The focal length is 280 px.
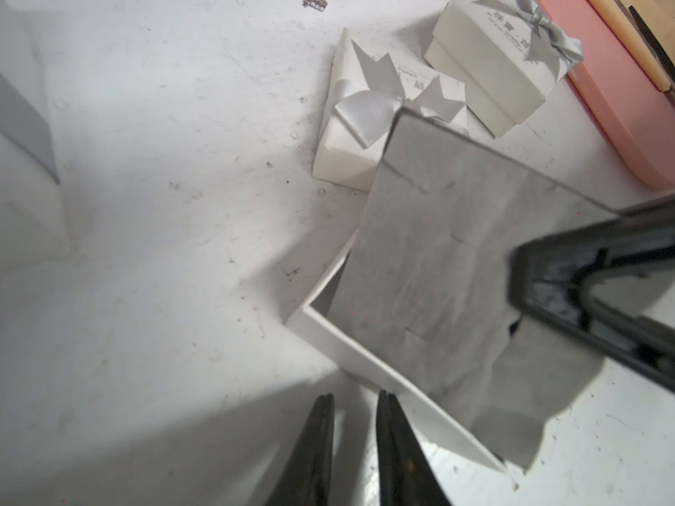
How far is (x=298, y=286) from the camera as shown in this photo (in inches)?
4.39

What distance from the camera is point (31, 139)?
8.1 cm

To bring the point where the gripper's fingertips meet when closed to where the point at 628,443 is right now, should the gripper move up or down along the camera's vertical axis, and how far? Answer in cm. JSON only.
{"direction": "down", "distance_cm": 3.8}

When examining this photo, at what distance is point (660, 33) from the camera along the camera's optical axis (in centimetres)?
30.6

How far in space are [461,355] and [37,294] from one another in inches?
4.89

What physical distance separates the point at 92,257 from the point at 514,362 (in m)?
0.130

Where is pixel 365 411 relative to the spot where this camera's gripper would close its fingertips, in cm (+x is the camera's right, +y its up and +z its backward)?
(0.5, -0.6, -0.8)

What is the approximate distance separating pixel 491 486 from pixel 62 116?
0.673 ft

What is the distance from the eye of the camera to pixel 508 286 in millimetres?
69

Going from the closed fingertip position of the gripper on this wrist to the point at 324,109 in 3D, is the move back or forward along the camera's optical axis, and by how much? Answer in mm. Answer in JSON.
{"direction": "forward", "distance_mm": 40}

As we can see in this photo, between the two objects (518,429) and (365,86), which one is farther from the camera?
(365,86)

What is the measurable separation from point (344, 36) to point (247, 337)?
137 mm

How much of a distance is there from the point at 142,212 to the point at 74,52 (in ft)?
0.230

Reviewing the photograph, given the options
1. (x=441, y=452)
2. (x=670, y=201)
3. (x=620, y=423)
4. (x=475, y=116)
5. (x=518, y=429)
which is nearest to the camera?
(x=670, y=201)

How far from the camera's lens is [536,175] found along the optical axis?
6.0 cm

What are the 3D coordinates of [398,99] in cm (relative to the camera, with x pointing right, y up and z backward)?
(2.8, 6.5, -12.6)

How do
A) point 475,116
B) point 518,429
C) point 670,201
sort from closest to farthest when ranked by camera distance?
1. point 670,201
2. point 518,429
3. point 475,116

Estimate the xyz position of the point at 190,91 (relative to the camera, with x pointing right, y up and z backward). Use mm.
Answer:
(-63, 65, -124)

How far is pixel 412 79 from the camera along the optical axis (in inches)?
5.41

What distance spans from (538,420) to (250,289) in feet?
0.323

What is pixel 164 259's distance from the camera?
0.334 ft

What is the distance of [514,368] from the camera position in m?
0.074

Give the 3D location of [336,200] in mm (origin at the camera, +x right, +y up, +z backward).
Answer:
(0, 22, -129)

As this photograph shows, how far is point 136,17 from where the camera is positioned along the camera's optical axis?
12.9cm

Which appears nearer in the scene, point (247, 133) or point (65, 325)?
point (65, 325)

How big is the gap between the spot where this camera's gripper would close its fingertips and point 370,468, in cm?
2.2

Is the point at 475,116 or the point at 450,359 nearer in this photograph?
the point at 450,359
